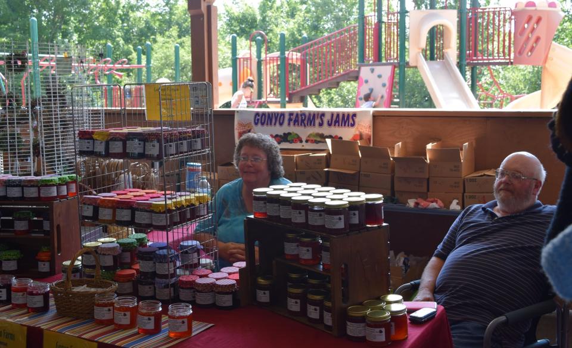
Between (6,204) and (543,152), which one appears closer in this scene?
(6,204)

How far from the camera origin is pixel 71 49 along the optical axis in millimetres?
5207

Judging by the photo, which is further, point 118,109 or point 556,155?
point 118,109

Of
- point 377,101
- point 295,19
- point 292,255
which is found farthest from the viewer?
point 295,19

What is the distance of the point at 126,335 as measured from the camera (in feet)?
7.73

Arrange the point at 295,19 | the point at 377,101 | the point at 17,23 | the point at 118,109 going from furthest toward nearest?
the point at 295,19, the point at 17,23, the point at 377,101, the point at 118,109

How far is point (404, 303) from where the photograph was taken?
2.62 meters

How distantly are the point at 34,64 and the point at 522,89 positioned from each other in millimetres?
21184

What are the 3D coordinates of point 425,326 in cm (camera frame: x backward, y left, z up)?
(-241, -54, -59)

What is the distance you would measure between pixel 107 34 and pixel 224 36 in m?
6.31

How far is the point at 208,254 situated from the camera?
3041mm

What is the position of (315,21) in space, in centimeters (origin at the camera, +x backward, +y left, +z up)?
(-2952, -140, 724)

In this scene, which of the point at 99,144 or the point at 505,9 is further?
the point at 505,9

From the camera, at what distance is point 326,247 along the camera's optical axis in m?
2.30

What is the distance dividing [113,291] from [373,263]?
42.1 inches

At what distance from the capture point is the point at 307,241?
2406 mm

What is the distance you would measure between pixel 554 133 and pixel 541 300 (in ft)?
7.98

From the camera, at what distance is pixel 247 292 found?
267cm

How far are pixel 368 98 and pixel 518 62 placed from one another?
2885 millimetres

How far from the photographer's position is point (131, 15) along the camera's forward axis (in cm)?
2884

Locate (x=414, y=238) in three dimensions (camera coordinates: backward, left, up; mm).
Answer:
(-5141, -1063, -531)

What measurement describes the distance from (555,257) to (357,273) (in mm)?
1568

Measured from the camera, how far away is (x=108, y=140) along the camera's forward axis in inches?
110
